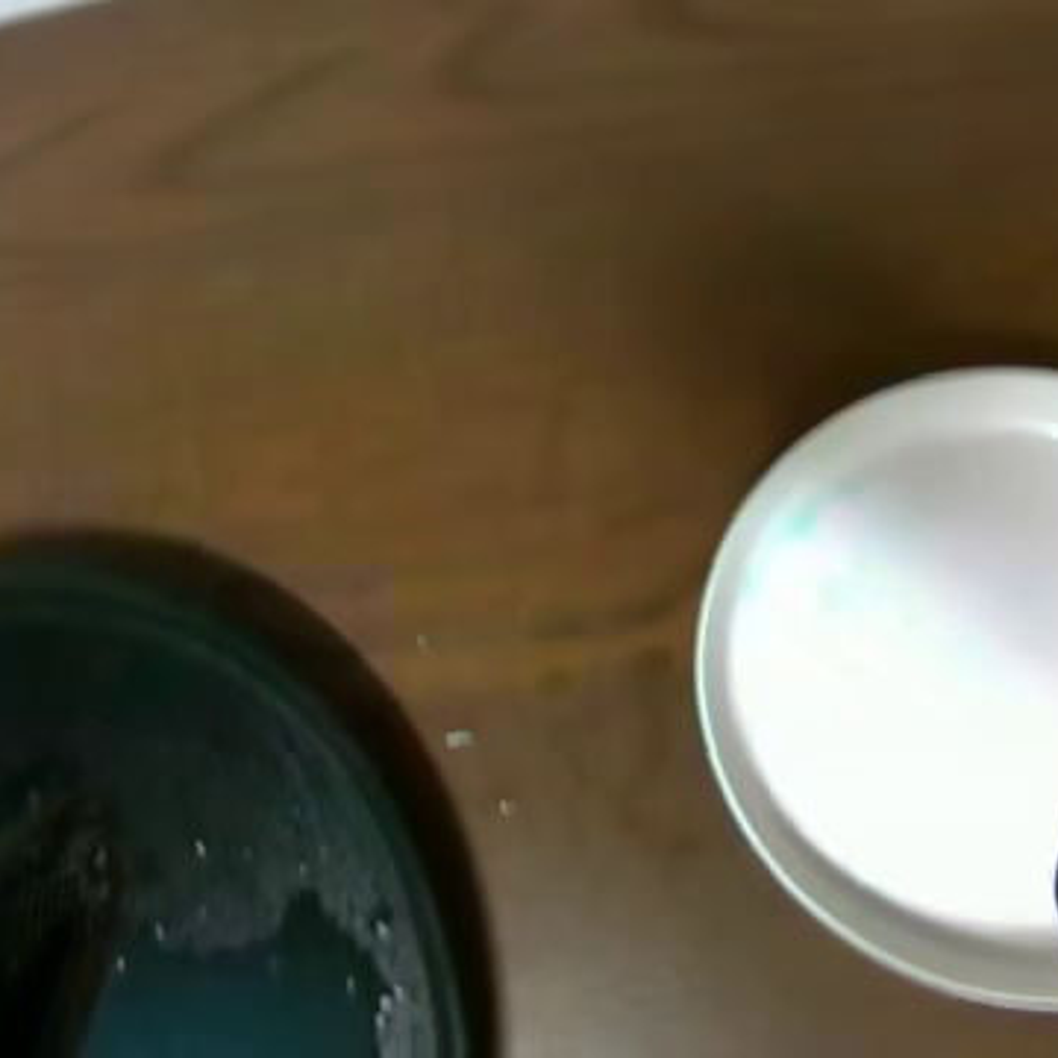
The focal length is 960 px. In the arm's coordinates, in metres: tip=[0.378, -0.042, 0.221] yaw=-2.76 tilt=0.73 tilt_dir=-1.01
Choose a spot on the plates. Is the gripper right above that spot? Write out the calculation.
Plates: pixel (1038, 662)
Where the gripper would land: (687, 825)
Offset right in the picture ≈ 0.115 m
Offset up in the picture ≈ 0.051 m
Picture right, in the arm's axes = (cos(yaw), sin(yaw)) = (cos(-2.76), sin(-2.76)) = (-0.928, -0.372)
Picture up, in the arm's axes = (-sin(yaw), cos(yaw)) = (0.372, -0.928)
Move = offset right × picture right + offset up × picture up = 0.115 × (-0.928, -0.372) + 0.051 × (0.372, -0.928) = (-0.088, -0.090) m
New position = tip + move = (0.378, -0.042) + (-0.088, -0.090) = (0.290, -0.132) m
Distance to move = √((-0.088)² + (-0.090)²) = 0.126 m
Lined up (within 0.02 m)? 0.126 ≥ 0.02, so no
